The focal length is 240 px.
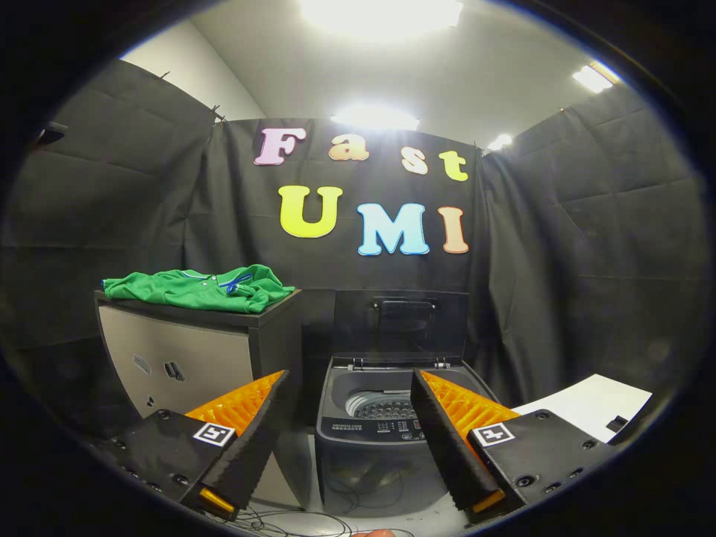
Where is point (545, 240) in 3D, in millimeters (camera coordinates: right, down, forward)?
(948, -176, 963)

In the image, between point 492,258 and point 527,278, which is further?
point 492,258

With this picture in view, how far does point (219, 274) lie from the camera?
1.041 meters

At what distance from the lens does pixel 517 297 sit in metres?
1.031

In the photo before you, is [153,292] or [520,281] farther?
[520,281]

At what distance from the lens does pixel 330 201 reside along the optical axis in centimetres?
124.2

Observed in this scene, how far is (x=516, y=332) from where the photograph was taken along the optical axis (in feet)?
3.203

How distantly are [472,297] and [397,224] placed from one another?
2.074 feet

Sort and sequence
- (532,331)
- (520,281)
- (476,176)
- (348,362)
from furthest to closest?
(476,176), (520,281), (532,331), (348,362)

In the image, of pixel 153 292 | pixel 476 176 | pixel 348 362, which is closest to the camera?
pixel 153 292

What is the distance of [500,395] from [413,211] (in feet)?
4.023

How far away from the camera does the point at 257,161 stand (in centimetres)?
114.3

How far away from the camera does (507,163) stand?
4.032 ft

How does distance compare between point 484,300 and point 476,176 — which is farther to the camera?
point 476,176

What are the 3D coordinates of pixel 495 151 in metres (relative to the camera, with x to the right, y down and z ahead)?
(0.954, -0.955, 1.318)

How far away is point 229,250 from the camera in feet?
3.501

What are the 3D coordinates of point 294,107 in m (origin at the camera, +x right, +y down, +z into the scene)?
(-0.743, -2.184, 2.199)

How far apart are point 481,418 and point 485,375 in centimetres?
133.0

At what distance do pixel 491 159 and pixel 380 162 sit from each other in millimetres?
793

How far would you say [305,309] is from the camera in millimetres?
1128

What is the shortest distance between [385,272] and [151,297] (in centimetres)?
104.7

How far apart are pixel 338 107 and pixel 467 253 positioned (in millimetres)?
2403

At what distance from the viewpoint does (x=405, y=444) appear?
32.8 cm
